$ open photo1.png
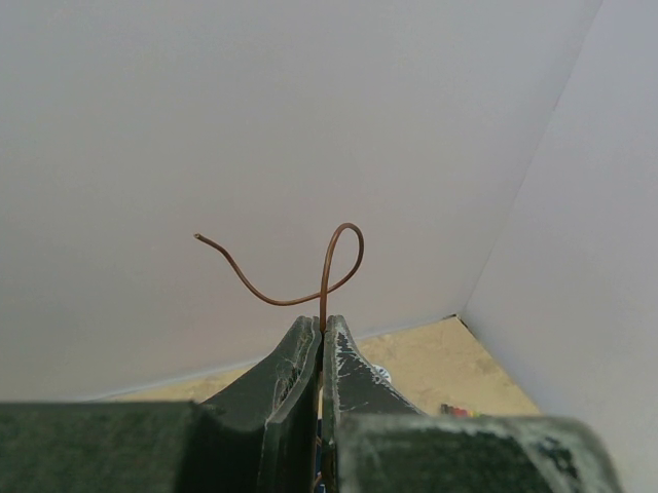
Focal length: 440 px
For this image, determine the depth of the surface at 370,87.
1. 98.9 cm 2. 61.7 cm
2. 61.7 cm
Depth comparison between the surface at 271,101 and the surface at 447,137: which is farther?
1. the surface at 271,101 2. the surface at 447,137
2. the surface at 447,137
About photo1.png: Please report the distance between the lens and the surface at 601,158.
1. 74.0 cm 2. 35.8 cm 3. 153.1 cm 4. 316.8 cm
1. 74.0 cm
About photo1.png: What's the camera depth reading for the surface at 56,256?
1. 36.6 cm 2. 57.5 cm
2. 57.5 cm
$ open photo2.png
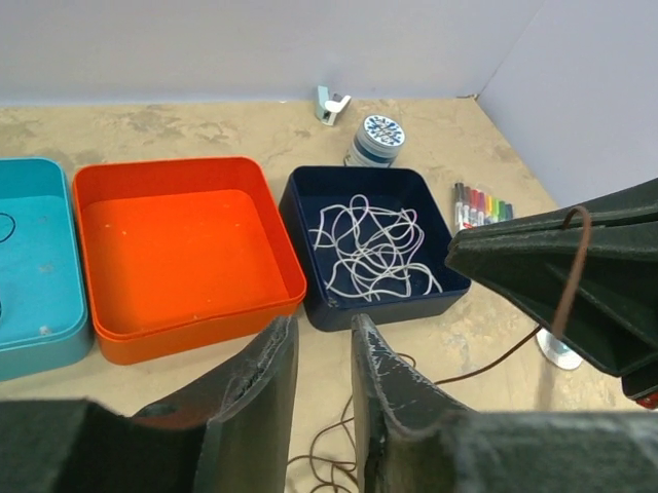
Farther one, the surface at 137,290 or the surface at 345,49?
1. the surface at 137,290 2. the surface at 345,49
2. the surface at 345,49
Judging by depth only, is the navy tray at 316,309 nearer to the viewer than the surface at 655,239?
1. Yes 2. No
2. No
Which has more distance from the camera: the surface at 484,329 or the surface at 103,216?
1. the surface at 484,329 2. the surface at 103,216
1. the surface at 484,329
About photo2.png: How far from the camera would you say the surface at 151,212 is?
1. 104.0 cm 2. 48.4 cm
2. 48.4 cm
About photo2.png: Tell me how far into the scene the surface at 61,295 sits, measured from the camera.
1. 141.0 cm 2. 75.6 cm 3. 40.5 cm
3. 40.5 cm
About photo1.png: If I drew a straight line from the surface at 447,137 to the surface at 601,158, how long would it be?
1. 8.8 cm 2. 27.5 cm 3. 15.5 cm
2. 27.5 cm
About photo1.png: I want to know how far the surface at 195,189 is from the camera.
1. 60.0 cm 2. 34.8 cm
1. 60.0 cm
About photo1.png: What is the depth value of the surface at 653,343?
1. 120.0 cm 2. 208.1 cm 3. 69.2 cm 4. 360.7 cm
3. 69.2 cm
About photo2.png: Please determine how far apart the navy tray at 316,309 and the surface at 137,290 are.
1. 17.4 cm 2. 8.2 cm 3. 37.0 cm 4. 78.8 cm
1. 17.4 cm
